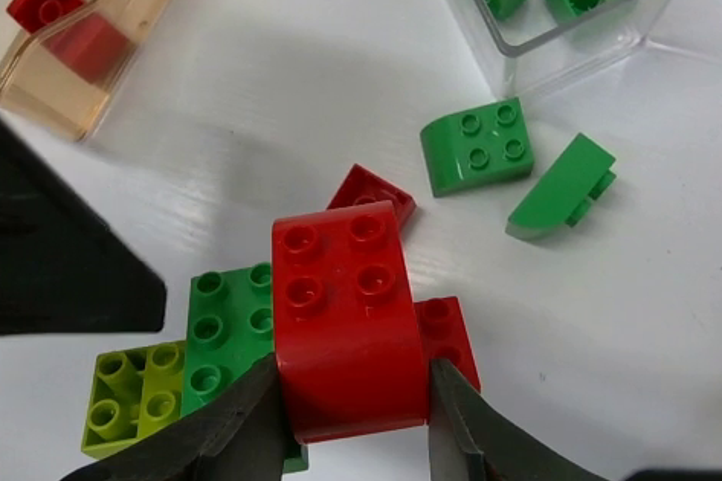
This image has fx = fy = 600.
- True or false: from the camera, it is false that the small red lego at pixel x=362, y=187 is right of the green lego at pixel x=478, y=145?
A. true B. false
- A
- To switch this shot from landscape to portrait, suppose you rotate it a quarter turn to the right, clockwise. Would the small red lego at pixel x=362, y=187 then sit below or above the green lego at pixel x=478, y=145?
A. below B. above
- B
